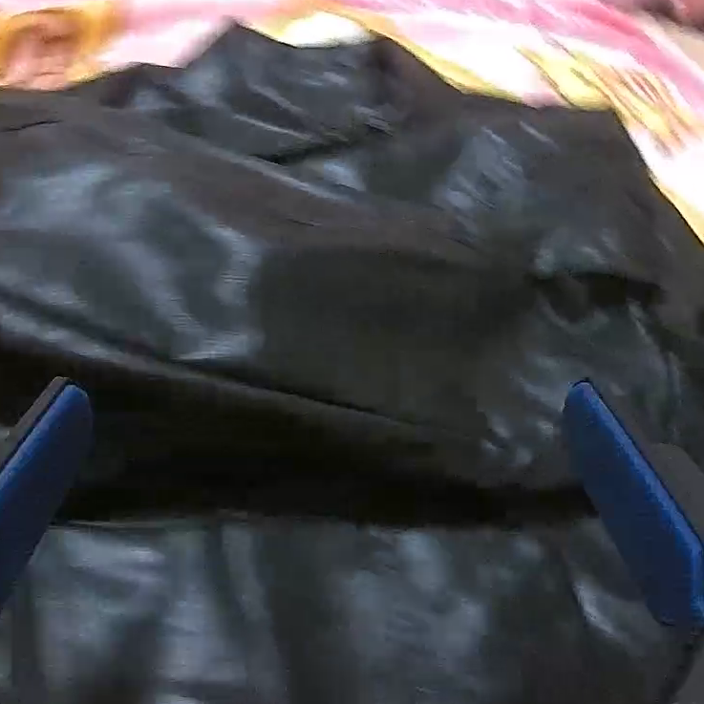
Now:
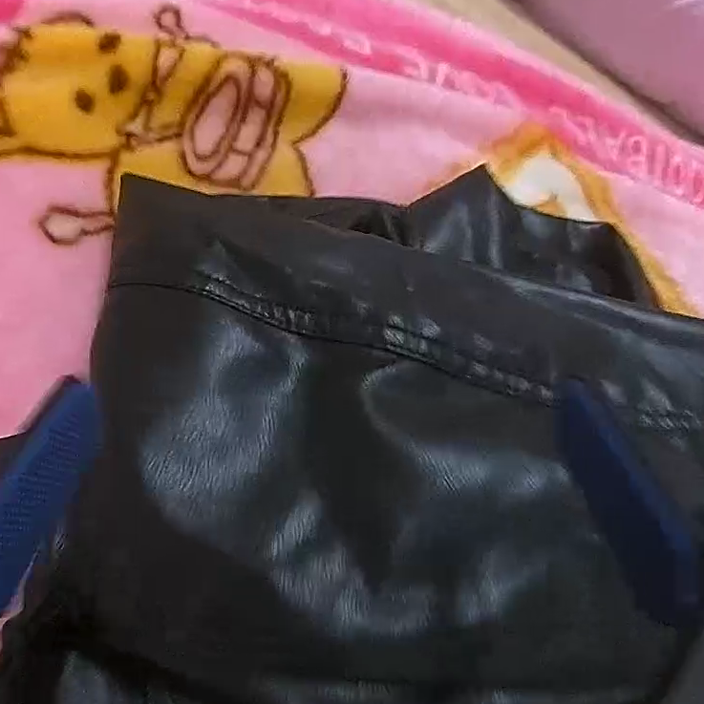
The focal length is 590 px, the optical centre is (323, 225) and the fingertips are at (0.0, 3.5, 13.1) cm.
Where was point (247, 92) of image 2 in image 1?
[47, 33]
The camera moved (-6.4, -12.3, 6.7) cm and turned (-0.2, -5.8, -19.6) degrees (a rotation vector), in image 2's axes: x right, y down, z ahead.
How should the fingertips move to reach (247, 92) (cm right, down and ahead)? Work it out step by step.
In image 1: (47, 33)
Lens distortion: too large to triangulate
Depth ≈ 34.4 cm
Right of the camera ≈ -4.5 cm
Down from the camera ≈ -8.0 cm
From the fingertips = (right, down, depth) - fingertips = (-4.5, -8.0, 34.4) - (0.0, 3.5, 13.1) = (-4.5, -11.5, 21.3) cm
Between the fingers? no
